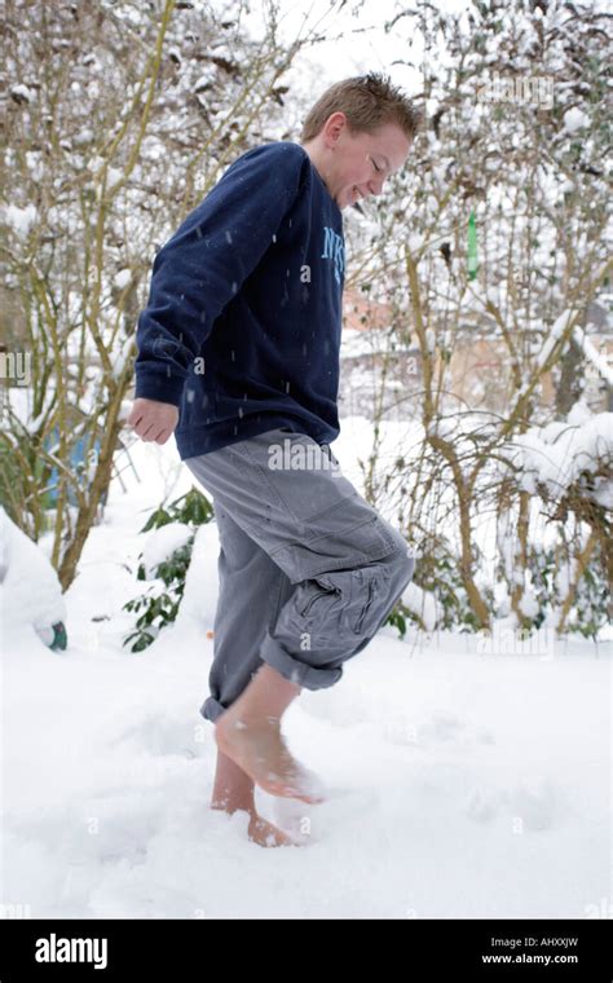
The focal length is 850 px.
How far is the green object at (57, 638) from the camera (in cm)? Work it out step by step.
Edges: (61, 620), (57, 652)
Physical size ≈ 9.8 cm
Apparent size = √((61 − 57)² + (652 − 620)²) = 32 px
Depth = focal length × physical size ÷ apparent size = 850 × 9.8 ÷ 32 = 260.3 cm
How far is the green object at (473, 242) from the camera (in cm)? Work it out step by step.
Edges: (472, 212), (472, 279)
Physical size ≈ 24.3 cm
Apparent size = 279 − 212 = 67 px
Depth = focal length × physical size ÷ apparent size = 850 × 24.3 ÷ 67 = 308.3 cm
